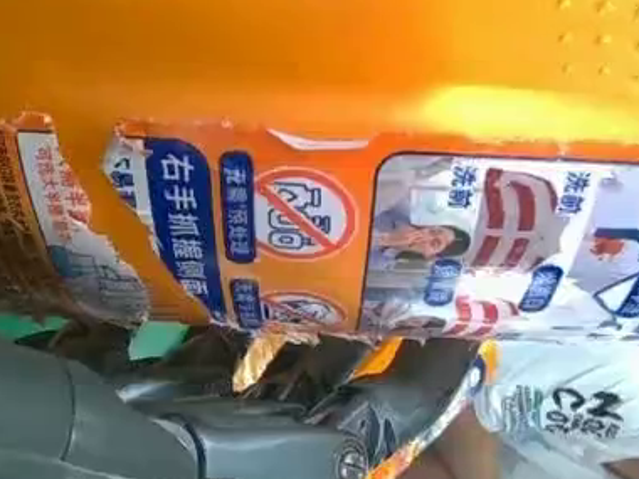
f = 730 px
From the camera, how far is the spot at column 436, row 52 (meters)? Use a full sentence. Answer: The z-distance from the camera to the spot at column 436, row 52 is 0.084 meters.
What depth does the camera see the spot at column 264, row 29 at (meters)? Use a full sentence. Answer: The depth of the spot at column 264, row 29 is 0.085 meters.
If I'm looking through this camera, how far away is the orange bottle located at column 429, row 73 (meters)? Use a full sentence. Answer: Seen from the camera, the orange bottle located at column 429, row 73 lies at a depth of 0.084 meters.
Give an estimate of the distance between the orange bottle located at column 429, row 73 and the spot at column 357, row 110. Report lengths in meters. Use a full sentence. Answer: Going straight from the orange bottle located at column 429, row 73 to the spot at column 357, row 110 covers 0.009 meters.
